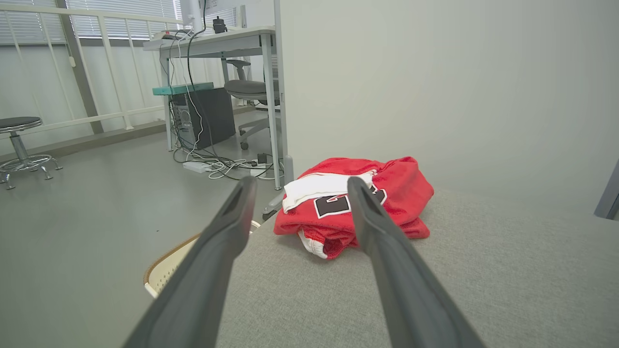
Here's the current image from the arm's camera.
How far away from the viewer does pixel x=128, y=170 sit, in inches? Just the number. 65.8
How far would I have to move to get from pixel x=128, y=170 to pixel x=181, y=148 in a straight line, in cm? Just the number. 42.9
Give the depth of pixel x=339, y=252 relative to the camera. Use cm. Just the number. 30.4
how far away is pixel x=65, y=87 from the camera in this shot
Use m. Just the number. 1.895
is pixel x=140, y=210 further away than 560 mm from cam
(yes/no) yes
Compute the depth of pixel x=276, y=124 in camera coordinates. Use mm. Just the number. 1186
